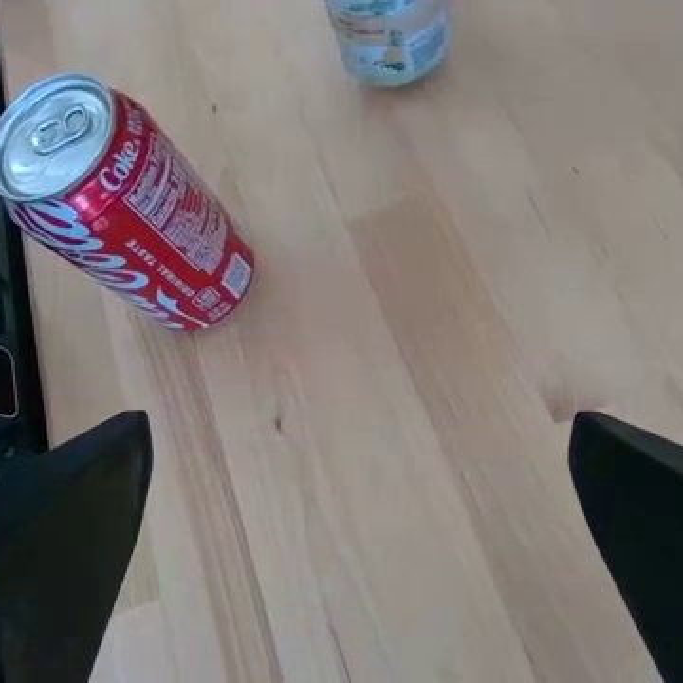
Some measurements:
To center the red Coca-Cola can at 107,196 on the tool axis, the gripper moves 8 cm to the left and 3 cm up.
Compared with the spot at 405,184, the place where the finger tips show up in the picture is lower.
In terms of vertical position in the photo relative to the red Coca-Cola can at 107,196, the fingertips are further down.
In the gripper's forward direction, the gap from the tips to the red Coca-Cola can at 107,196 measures 13 cm.
